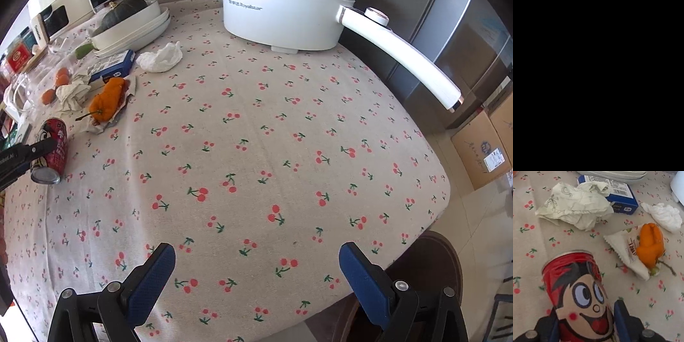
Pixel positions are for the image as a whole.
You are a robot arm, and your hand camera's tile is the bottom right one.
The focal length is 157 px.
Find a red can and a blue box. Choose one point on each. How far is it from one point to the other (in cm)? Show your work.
Red can: pixel (582, 308), depth ≈ 10.1 cm
Blue box: pixel (616, 190), depth ≈ 23.0 cm
Gap across the image ≈ 15.7 cm
Depth gap = 23.0 - 10.1 = 12.9 cm
Straight-line distance = √(gap across the image² + depth gap²) = √(15.7² + 12.9²) = 20.3 cm
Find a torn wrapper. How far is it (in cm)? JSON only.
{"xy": [626, 253], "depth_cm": 19.3}
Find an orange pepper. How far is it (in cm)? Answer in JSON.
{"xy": [650, 246], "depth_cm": 18.2}
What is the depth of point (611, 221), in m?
0.225
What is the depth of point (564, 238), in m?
0.186
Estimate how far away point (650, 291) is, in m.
0.190
